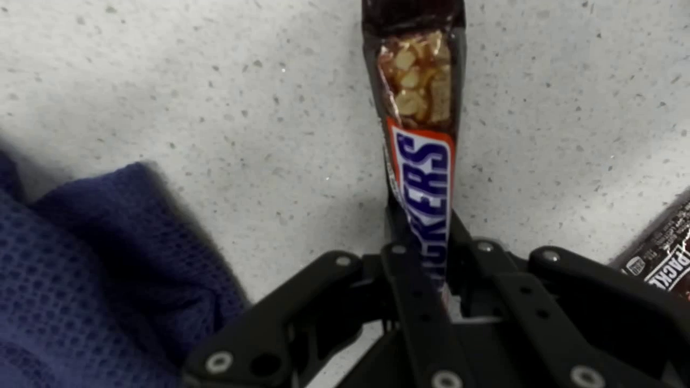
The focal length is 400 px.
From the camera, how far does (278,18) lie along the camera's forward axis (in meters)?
0.135

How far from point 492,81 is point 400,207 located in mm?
58

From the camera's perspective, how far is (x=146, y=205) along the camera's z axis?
152 millimetres

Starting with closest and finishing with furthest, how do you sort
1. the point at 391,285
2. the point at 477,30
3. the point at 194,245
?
the point at 391,285 → the point at 477,30 → the point at 194,245

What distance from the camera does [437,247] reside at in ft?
0.457

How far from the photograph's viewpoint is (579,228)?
0.576 ft

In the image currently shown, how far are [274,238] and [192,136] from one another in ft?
0.186

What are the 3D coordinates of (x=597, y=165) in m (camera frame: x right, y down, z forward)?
(0.101, -0.012, 0.161)

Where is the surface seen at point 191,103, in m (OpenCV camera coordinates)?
(-0.059, -0.034, 0.150)

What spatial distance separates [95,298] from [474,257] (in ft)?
0.416

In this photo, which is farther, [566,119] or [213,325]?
[213,325]

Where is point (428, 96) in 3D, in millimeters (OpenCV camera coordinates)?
(24, -29, 117)

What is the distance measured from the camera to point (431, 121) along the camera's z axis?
4.72 inches

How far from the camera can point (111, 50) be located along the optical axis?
5.56 inches

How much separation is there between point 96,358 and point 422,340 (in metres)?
0.116

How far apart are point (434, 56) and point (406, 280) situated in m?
0.063

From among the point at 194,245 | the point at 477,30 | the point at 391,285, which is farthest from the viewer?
the point at 194,245

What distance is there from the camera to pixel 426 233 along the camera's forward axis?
13.7 centimetres

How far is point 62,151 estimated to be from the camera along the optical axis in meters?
0.160

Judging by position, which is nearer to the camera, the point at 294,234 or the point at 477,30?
the point at 477,30

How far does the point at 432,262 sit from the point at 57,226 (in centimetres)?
13.1

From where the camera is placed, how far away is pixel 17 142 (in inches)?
6.23
